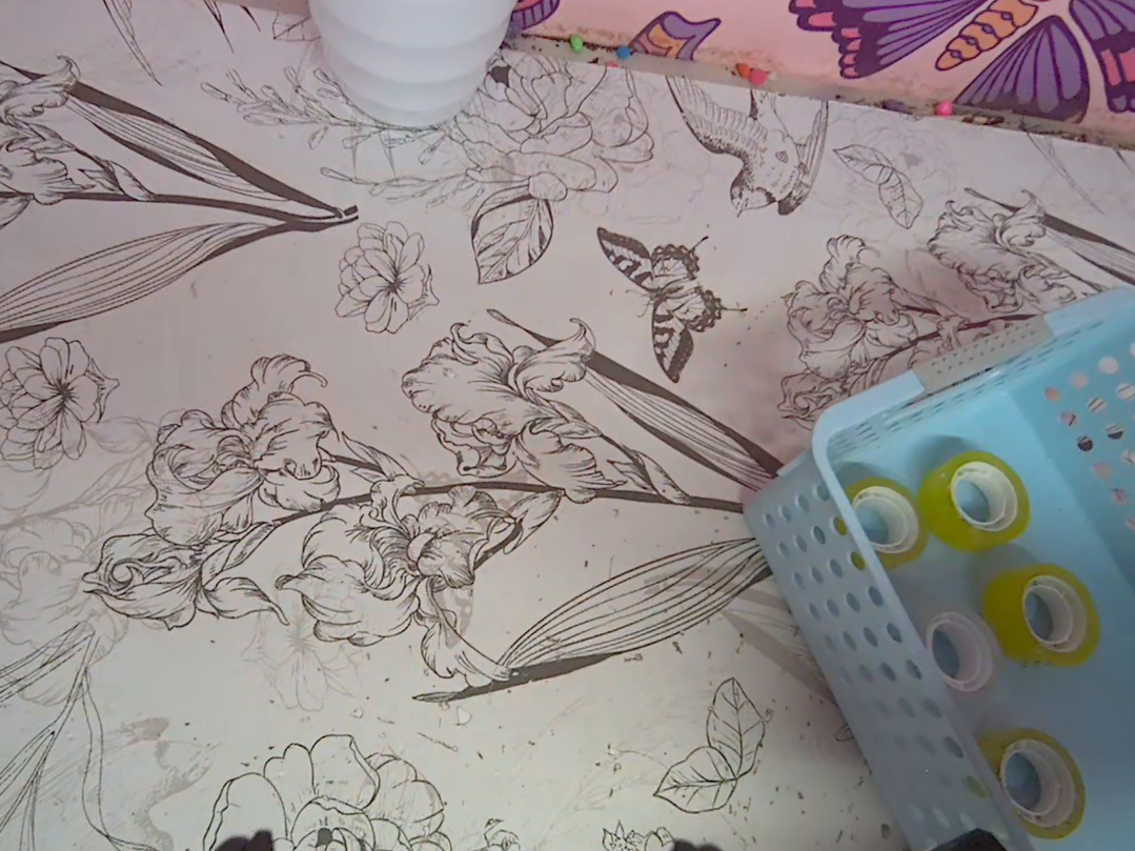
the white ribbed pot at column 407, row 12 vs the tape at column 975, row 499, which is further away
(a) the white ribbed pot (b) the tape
b
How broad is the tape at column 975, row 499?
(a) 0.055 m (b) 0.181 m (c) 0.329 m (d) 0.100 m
a
